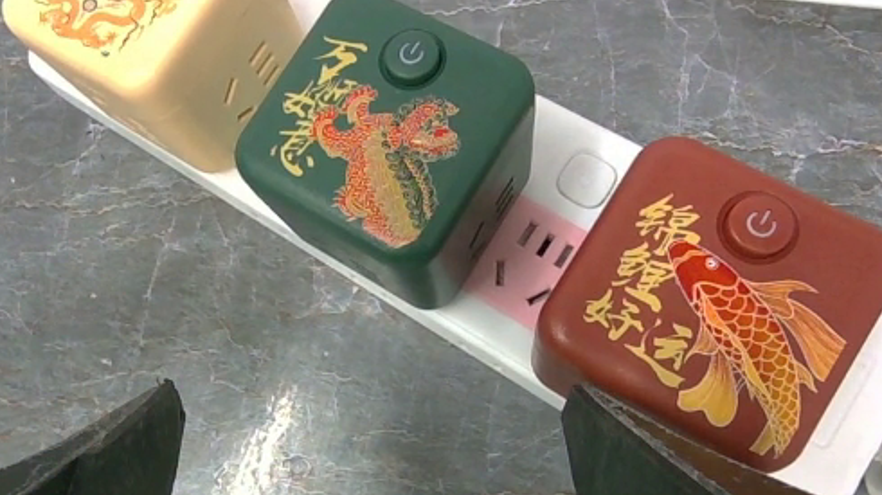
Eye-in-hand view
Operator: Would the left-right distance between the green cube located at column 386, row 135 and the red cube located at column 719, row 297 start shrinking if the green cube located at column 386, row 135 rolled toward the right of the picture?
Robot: Yes.
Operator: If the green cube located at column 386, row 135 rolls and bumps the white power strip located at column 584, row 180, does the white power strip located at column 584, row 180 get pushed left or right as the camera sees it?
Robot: Right.
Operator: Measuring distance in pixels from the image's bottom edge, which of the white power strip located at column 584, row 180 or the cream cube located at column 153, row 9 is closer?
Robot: The white power strip.
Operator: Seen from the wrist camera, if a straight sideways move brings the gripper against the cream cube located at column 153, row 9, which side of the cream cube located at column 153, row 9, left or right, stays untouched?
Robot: Left.
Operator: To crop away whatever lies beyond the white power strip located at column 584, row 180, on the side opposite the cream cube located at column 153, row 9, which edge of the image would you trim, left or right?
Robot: Right.
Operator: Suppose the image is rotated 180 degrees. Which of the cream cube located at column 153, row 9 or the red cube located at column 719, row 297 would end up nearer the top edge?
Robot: The red cube.
